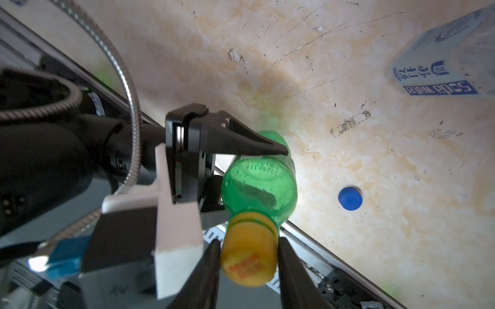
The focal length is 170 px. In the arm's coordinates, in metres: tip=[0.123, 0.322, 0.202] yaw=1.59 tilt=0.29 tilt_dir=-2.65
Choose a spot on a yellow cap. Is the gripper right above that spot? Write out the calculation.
Yellow cap: at (249, 268)
Where the gripper would land: (250, 250)
Offset right in the image ≈ 0.001 m
Offset up in the image ≈ 0.002 m
Image right, in the arm's axes = (cos(yaw), sin(yaw)) = (cos(1.59), sin(1.59)) = (-0.019, 1.000)
Image up, in the arm's axes = (-sin(yaw), cos(yaw)) = (-1.000, -0.019)
Move = offset right · image right + offset up · image up = 0.001 · (-0.019, 1.000) + 0.002 · (-1.000, -0.019) = (-0.002, 0.001) m
Goal = tip + move = (0.123, 0.322) + (-0.002, 0.001) = (0.121, 0.323) m
Distance to move = √((-0.002)² + 0.001²) = 0.002 m
Lined up (within 0.02 m)? 0.002 < 0.02, so yes
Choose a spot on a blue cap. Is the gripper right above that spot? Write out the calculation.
Blue cap: at (350, 198)
Where the gripper would land: (250, 250)
Offset right in the image ≈ 0.131 m
Offset up in the image ≈ -0.052 m (measured parallel to the ground, though from here the point appears above the landing spot)
Image right, in the arm's axes = (cos(yaw), sin(yaw)) = (cos(1.59), sin(1.59)) = (-0.019, 1.000)
Image up, in the arm's axes = (-sin(yaw), cos(yaw)) = (-1.000, -0.019)
Move = offset right · image right + offset up · image up = 0.131 · (-0.019, 1.000) + (-0.052) · (-1.000, -0.019) = (0.050, 0.132) m
Goal = tip + move = (0.123, 0.322) + (0.050, 0.132) = (0.173, 0.454) m
Distance to move = √(0.050² + 0.132²) = 0.141 m
Lined up (within 0.02 m)? 0.141 ≥ 0.02, so no
